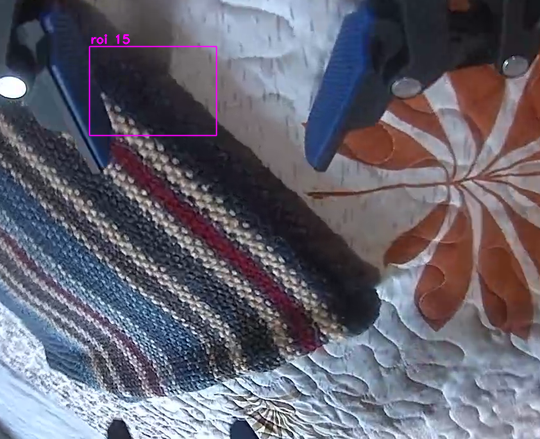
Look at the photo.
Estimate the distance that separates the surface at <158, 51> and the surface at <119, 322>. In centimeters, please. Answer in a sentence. It's about 15.6cm.
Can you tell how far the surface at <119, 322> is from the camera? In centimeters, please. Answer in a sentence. It's 21.8cm away.
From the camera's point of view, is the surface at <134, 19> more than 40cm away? No.
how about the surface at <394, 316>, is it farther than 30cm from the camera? No.
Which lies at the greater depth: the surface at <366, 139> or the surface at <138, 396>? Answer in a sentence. The surface at <138, 396> is further away.
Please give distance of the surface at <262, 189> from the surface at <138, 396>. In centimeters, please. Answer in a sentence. They're about 18.3cm apart.
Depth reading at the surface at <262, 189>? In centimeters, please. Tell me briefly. Close to 16.1cm.
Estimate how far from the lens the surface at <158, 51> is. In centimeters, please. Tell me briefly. Roughly 14.9cm.
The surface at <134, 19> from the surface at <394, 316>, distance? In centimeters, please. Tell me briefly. Around 18.5cm.
